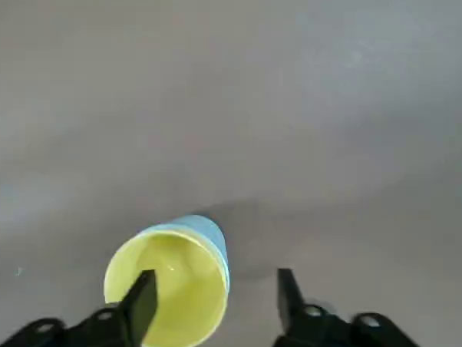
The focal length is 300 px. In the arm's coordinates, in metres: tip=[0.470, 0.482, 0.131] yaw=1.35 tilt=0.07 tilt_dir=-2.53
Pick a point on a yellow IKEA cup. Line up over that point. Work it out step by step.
Yellow IKEA cup: pixel (172, 283)
Where the gripper would land: (223, 261)
Error right in the image ≈ -0.043 m
Error up in the image ≈ -0.033 m
Image right, in the arm's axes = (cos(yaw), sin(yaw)) = (cos(1.35), sin(1.35)) = (0.219, 0.976)
Image up, in the arm's axes = (-sin(yaw), cos(yaw)) = (-0.976, 0.219)
Move = error right · image right + error up · image up = -0.043 · (0.219, 0.976) + (-0.033) · (-0.976, 0.219) = (0.023, -0.049) m
Target = tip + move = (0.470, 0.482) + (0.023, -0.049) = (0.493, 0.433) m
Length of the move = √(0.023² + (-0.049)²) = 0.054 m
Lined up to begin with (within 0.02 m)? 0.054 ≥ 0.02, so no
